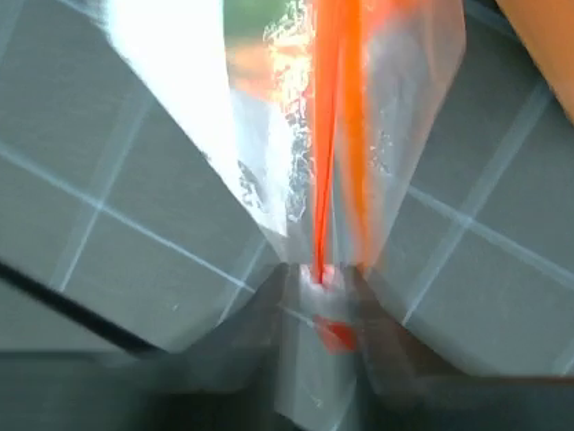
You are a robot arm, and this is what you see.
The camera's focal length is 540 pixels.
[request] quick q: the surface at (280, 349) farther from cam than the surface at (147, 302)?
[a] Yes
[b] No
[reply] b
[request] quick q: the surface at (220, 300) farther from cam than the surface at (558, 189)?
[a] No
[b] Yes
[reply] b
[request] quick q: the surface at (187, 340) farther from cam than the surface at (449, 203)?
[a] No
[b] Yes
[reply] b
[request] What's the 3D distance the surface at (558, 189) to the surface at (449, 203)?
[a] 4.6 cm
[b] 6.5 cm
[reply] b
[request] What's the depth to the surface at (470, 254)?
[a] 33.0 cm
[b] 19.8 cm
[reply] a
